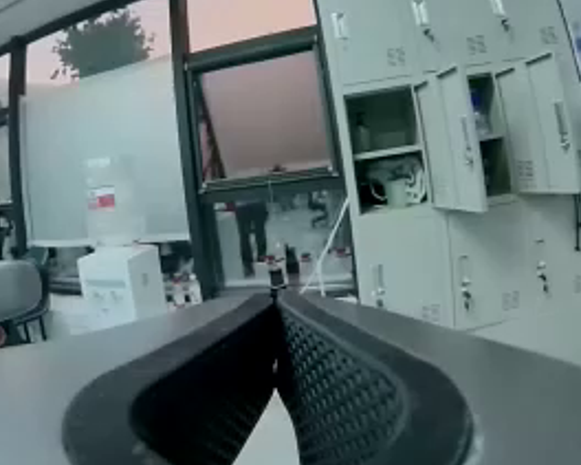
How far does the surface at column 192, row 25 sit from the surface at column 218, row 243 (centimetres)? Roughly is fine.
148cm.
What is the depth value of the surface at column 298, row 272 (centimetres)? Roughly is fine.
221cm.
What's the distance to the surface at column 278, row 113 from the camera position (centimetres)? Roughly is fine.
189cm.
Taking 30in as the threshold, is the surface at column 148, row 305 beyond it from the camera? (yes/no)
Yes.
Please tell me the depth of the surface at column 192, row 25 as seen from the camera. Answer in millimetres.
1859mm.
